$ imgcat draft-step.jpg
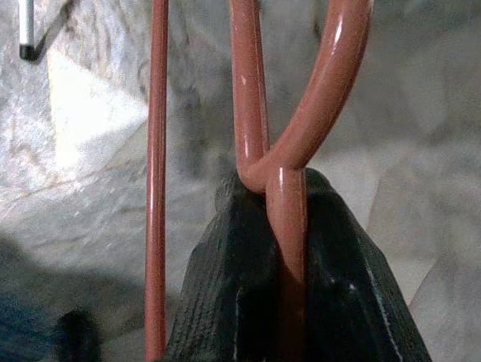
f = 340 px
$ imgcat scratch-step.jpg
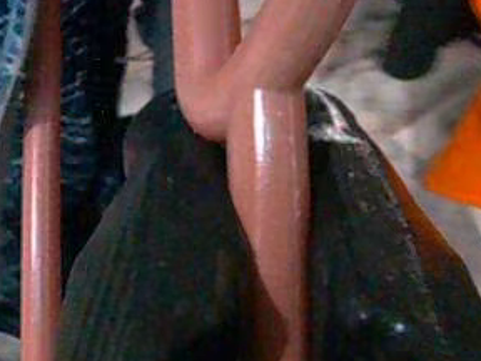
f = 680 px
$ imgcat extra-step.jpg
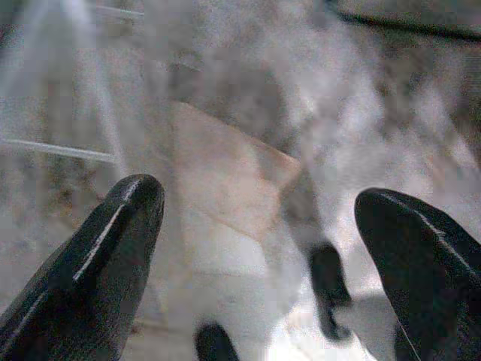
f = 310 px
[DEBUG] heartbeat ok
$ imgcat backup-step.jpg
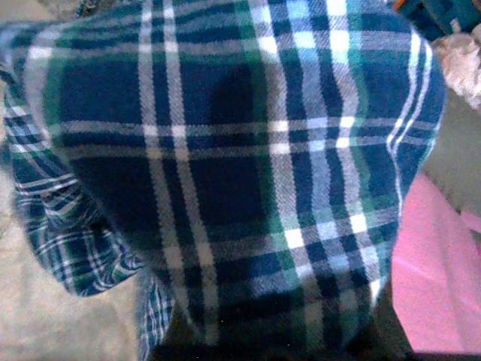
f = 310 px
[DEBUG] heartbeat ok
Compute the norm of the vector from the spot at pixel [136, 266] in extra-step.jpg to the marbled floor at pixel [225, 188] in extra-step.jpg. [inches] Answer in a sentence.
It comes to 23 inches.
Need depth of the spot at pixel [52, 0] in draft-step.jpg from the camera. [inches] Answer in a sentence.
It's about 29 inches away.
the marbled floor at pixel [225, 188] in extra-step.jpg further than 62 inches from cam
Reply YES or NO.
NO
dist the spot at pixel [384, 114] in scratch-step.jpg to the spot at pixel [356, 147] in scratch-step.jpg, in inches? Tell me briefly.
roughly 44 inches
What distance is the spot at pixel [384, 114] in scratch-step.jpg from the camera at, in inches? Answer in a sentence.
The depth is 45 inches.
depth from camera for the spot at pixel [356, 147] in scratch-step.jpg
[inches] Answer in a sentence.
That's 3 inches.
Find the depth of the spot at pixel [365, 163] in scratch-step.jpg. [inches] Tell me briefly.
Maybe 3 inches.
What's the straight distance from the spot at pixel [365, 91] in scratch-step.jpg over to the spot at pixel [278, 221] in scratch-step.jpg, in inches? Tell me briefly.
~45 inches
